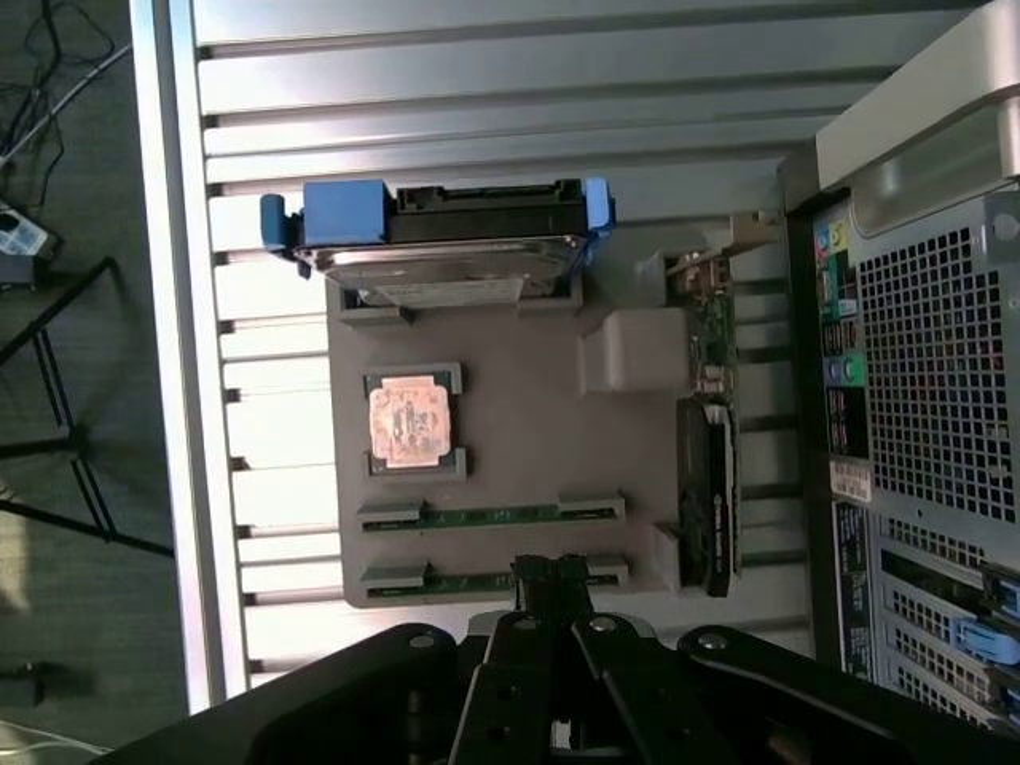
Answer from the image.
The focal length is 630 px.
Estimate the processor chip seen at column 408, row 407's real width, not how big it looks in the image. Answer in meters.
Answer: approx. 0.043 m
